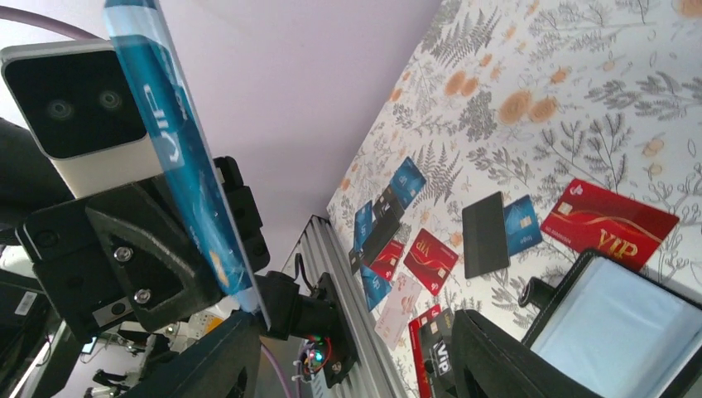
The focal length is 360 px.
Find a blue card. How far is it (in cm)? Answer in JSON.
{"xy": [522, 230], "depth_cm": 33.2}
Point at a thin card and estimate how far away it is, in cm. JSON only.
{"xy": [430, 259], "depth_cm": 42.9}
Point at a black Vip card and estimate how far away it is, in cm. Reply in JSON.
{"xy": [486, 252], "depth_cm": 35.8}
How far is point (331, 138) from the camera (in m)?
0.762
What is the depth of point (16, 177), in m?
0.197
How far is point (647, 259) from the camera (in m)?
0.238
